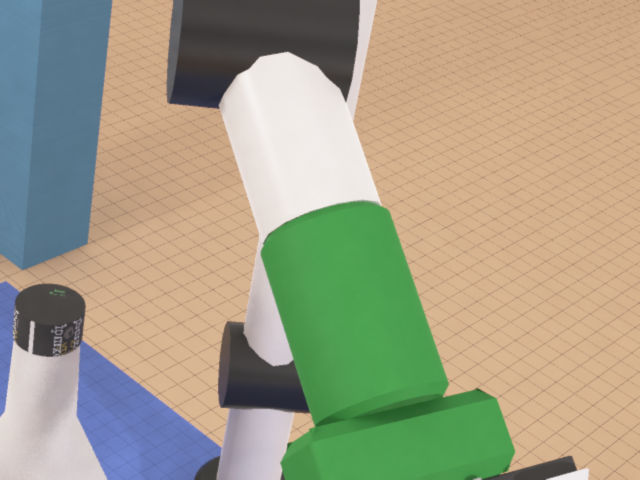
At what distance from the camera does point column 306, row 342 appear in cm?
44.0 cm
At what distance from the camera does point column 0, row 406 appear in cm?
100.8 cm
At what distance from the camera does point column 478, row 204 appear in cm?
265.6 cm
